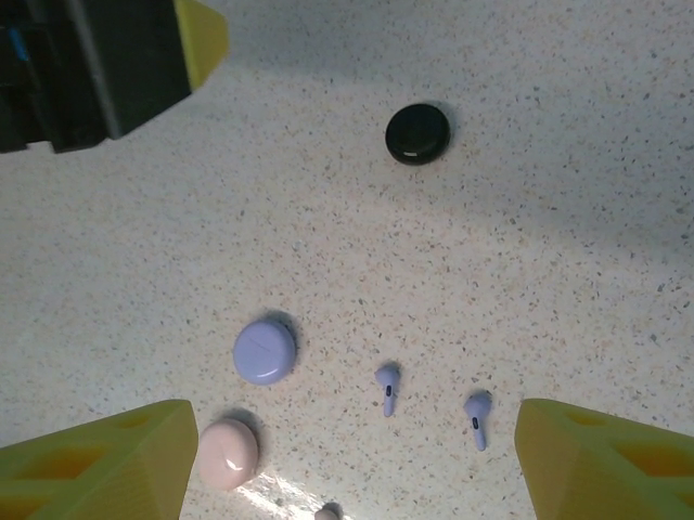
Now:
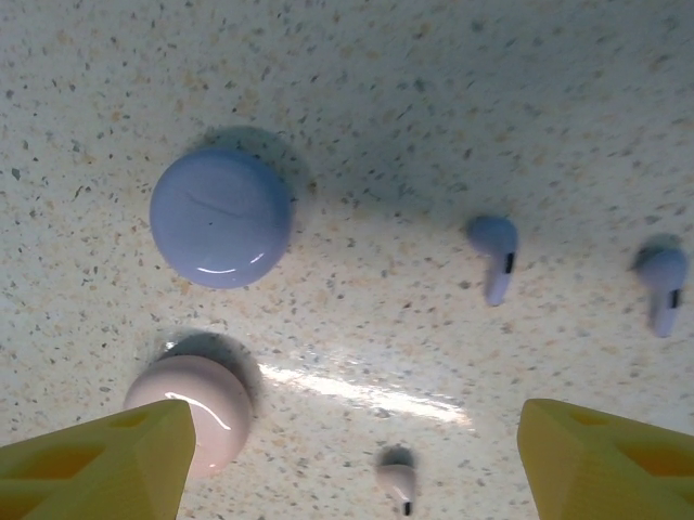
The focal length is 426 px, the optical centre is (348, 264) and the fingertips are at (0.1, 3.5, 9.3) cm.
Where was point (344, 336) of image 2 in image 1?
[311, 423]
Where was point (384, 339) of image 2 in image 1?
[331, 429]
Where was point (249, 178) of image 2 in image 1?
[277, 334]
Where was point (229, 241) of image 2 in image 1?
[263, 362]
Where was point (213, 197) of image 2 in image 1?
[261, 341]
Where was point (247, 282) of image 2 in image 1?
[270, 386]
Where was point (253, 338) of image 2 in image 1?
[267, 417]
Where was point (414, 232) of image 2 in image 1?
[352, 371]
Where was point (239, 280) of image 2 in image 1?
[264, 381]
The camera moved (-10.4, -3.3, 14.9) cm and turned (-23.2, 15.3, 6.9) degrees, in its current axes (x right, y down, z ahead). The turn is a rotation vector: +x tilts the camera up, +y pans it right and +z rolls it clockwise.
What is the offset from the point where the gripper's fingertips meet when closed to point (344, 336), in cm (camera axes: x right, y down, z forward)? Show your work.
Same point in image 1: (311, 423)
Lens distortion: small
With the camera's turn undone = (311, 423) rotated by (23.2, -15.3, -6.9) degrees = (205, 257)
Parallax in x = 205 - 344 = -139 px
Pixels from centre = 205 - 348 = -143 px
Depth = (focal length * move right - pixels from centre * move ahead) / parallax = (426 * (-10.4) - (-143) * 14.9) / (-139) = (-4430.4 - (-2130.7)) / (-139) = -2299.7 / (-139) = 16.5 cm
Right of the camera = (x - centre x) * depth / focal length = (344 - 348) * 16.5 / 426 = -0.2 cm
Down from the camera = (y - centre y) * depth / focal length = (336 - 264) * 16.5 / 426 = 2.8 cm
From the fingertips = (right, down, depth) - fingertips = (-0.2, 2.8, 16.5) - (0.1, 3.5, 9.3) = (-0.3, -0.7, 7.2) cm
Between the fingers? no
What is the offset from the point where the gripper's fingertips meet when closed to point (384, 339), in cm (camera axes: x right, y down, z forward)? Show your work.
Same point in image 1: (331, 429)
Lens distortion: small
With the camera's turn undone = (331, 429) rotated by (23.2, -15.3, -6.9) degrees = (227, 259)
Parallax in x = 227 - 384 = -157 px
Pixels from centre = 227 - 348 = -121 px
Depth = (focal length * move right - pixels from centre * move ahead) / parallax = (426 * (-10.4) - (-121) * 14.9) / (-157) = (-4430.4 - (-1802.9)) / (-157) = -2627.5 / (-157) = 16.7 cm
Right of the camera = (x - centre x) * depth / focal length = (384 - 348) * 16.7 / 426 = 1.4 cm
Down from the camera = (y - centre y) * depth / focal length = (339 - 264) * 16.7 / 426 = 2.9 cm
From the fingertips = (right, down, depth) - fingertips = (1.4, 2.9, 16.7) - (0.1, 3.5, 9.3) = (1.3, -0.6, 7.4) cm
Between the fingers? no
